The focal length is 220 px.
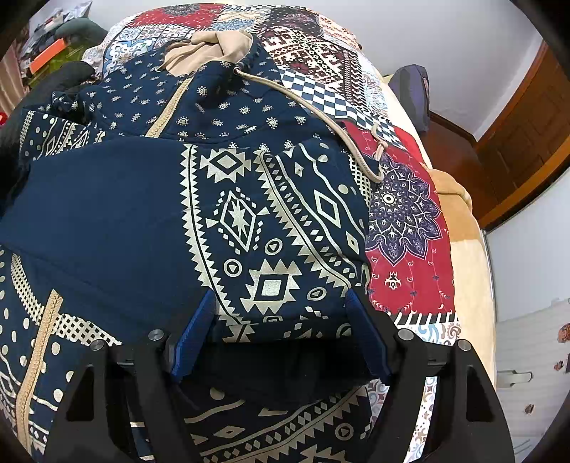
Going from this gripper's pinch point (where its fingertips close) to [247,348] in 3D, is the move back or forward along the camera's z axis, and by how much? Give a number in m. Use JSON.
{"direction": "back", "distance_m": 0.025}

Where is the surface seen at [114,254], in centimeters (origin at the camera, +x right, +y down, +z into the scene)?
(-10.5, 1.2, 11.2)

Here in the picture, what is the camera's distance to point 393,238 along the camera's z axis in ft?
0.54

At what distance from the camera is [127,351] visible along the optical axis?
0.06 metres

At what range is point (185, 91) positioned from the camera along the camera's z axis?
0.17 metres

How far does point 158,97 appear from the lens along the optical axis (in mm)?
169

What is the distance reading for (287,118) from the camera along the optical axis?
0.18 meters

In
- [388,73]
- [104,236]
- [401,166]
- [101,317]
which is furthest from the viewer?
[388,73]

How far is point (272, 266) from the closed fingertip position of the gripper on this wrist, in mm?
19

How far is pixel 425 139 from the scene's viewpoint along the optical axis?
1.09 m

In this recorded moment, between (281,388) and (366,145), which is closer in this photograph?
(281,388)

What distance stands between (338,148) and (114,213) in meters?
0.19

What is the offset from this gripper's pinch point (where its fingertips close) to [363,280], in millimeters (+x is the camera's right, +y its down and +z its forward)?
(54, -8, 2)

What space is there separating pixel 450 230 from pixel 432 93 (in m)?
1.65

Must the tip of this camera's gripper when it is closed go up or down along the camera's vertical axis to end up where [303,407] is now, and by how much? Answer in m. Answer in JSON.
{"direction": "down", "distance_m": 0.064}

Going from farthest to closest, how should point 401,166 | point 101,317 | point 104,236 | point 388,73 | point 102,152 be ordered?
point 388,73
point 401,166
point 102,152
point 104,236
point 101,317

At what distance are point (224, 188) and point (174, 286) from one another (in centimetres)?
7.7

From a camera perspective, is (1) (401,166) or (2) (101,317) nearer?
(2) (101,317)

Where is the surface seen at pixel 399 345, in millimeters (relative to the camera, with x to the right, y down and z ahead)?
(45, 41, 65)

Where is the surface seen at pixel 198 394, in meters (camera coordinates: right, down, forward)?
(-0.040, 0.080, 0.084)

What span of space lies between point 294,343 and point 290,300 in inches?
1.01

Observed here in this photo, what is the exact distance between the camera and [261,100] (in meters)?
0.19

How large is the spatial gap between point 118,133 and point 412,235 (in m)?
0.29

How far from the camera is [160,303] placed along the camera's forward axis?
0.11 m

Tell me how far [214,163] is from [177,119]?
67 mm

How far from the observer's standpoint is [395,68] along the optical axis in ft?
3.15

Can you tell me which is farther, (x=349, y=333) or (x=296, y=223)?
(x=296, y=223)
